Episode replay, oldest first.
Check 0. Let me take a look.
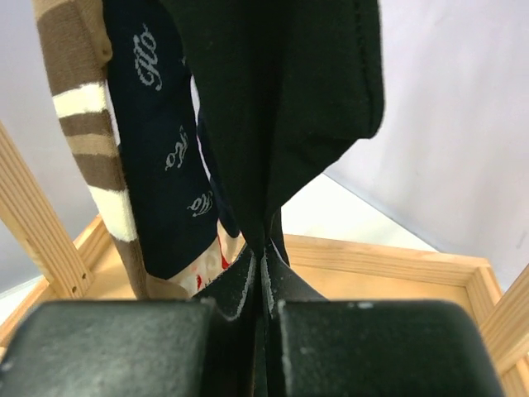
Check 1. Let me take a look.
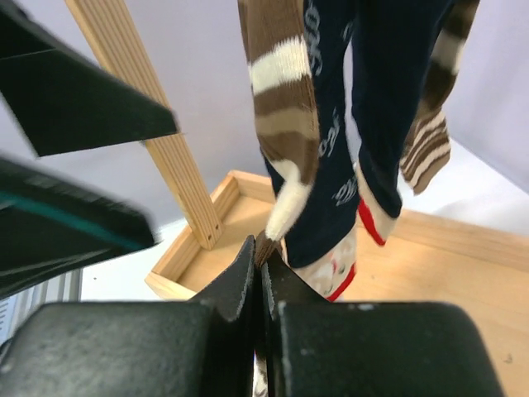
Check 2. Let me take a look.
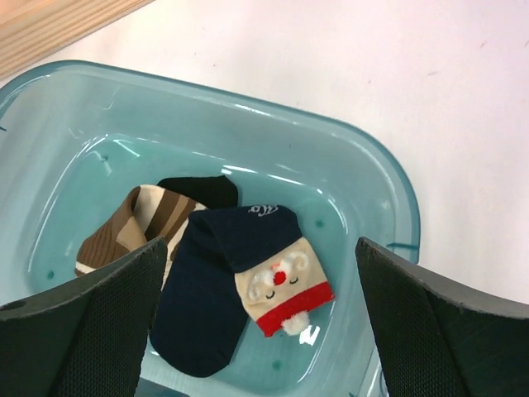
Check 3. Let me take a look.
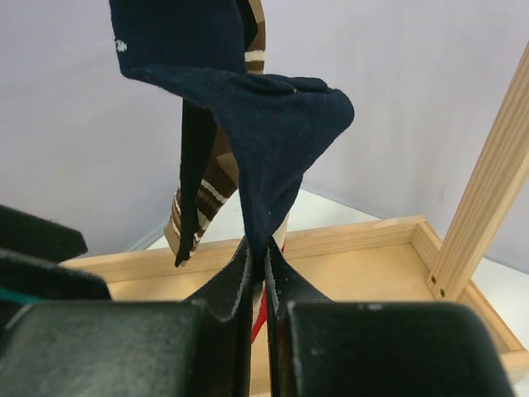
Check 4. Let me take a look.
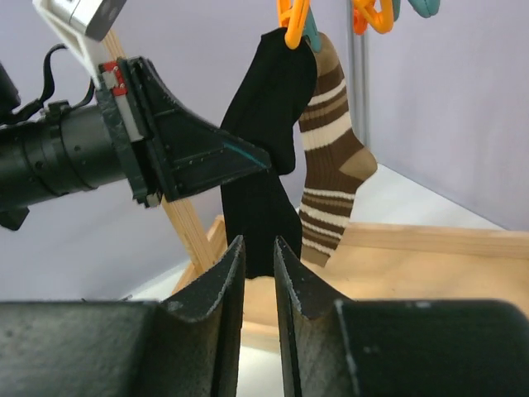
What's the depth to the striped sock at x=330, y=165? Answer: About 41.5 centimetres from the camera.
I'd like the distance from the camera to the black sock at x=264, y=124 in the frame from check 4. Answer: 26.4 centimetres.
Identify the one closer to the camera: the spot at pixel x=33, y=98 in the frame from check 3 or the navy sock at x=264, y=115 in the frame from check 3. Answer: The navy sock at x=264, y=115 in the frame from check 3 is the nearer one.
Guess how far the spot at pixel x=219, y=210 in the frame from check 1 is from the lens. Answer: 53.9 centimetres.
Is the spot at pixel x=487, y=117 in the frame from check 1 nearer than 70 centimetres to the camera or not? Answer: Yes.
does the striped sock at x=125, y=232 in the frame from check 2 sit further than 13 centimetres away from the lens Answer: Yes.
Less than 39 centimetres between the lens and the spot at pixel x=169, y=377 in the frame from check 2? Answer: Yes.
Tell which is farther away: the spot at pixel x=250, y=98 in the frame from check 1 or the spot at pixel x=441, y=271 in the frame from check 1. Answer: The spot at pixel x=250, y=98 in the frame from check 1.
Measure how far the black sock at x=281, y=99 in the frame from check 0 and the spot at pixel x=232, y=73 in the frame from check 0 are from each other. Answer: My estimate is 1.8 centimetres.
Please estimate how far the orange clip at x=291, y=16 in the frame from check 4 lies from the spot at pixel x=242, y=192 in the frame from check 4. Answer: 14.6 centimetres or so.
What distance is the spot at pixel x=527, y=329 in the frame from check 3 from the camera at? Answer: It's 41.3 centimetres away.
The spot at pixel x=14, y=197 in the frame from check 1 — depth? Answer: About 8.0 centimetres.
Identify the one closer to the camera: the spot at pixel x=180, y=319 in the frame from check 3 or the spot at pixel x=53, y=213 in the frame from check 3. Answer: The spot at pixel x=180, y=319 in the frame from check 3 sits closer.
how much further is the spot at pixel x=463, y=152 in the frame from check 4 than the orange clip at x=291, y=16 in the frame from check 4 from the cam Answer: My estimate is 33.7 centimetres.
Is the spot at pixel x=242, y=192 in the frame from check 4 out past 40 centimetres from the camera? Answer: No.
